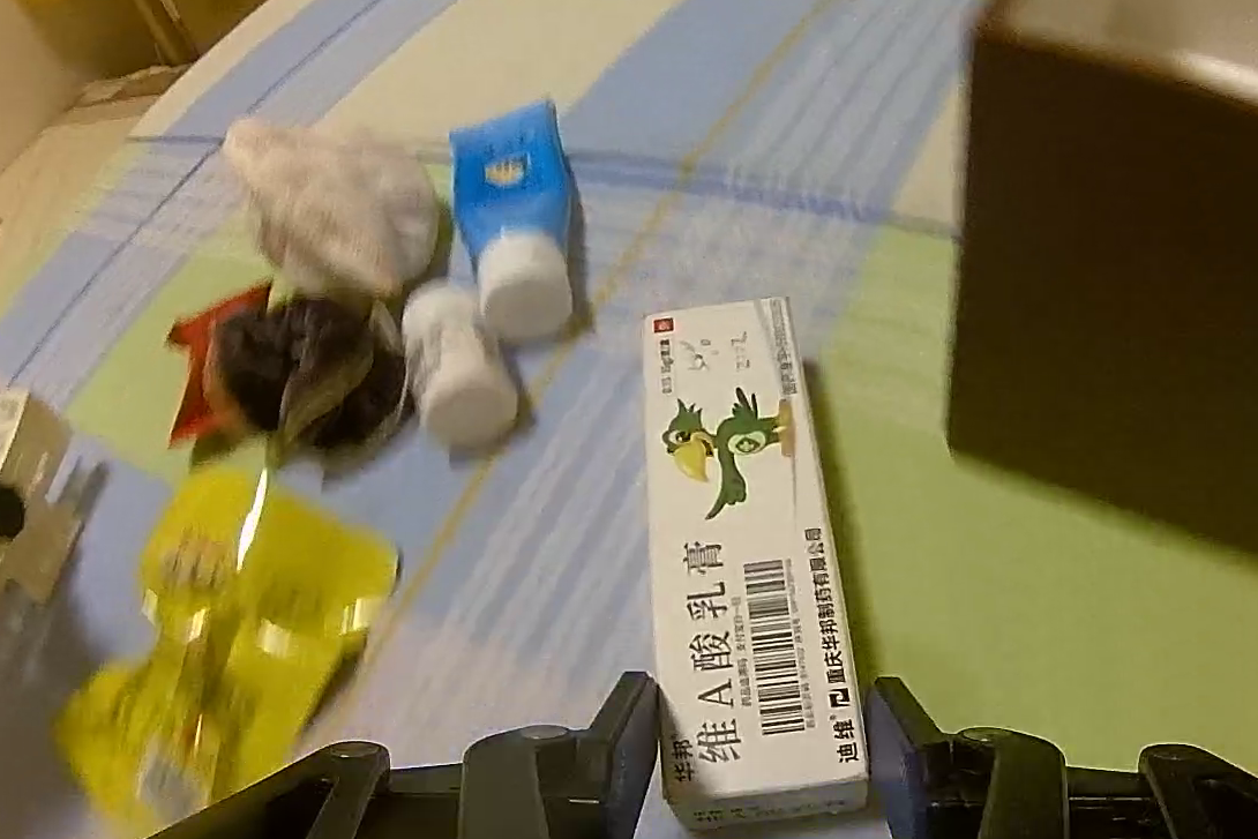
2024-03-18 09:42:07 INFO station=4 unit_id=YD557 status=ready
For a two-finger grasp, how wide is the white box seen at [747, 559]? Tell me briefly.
Close to 3.5 centimeters.
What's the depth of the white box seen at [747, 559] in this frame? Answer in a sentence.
I'd say 15.9 centimeters.
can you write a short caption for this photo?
a black gripper reaches around a carton on a patterned cloth, with tubes and packets scattered nearby.
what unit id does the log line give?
it's YD557
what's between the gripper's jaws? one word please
box
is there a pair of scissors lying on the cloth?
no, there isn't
